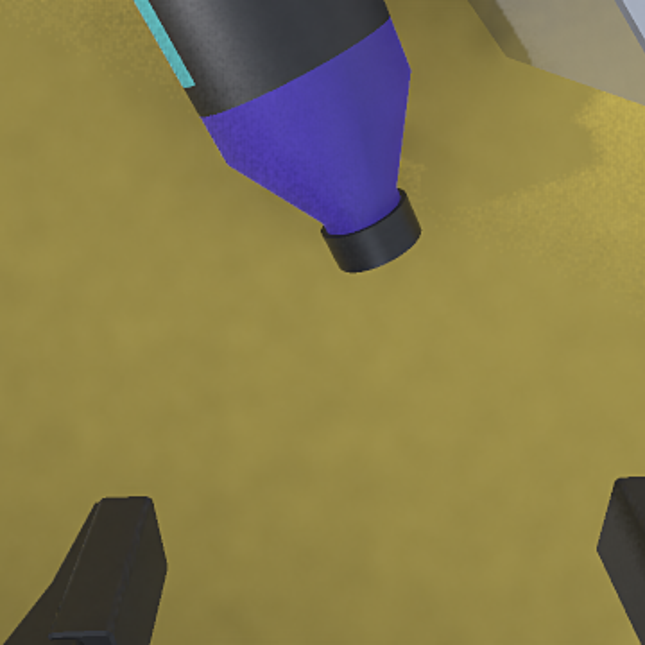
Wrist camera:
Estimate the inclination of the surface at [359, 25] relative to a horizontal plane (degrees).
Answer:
41°
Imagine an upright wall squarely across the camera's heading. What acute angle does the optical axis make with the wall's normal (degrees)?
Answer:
61°
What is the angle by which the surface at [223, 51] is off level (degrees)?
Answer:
25°
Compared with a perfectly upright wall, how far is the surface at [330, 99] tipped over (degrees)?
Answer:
78°
